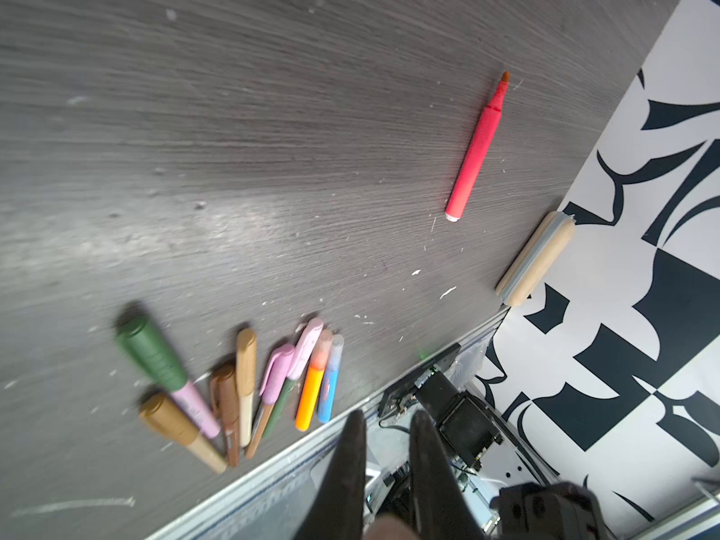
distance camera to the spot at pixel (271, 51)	13.5 centimeters
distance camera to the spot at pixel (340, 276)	25.5 centimeters
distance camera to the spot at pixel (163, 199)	14.5 centimeters
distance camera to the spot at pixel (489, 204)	34.7 centimeters
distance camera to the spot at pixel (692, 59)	39.7 centimeters
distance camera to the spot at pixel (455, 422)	45.3 centimeters
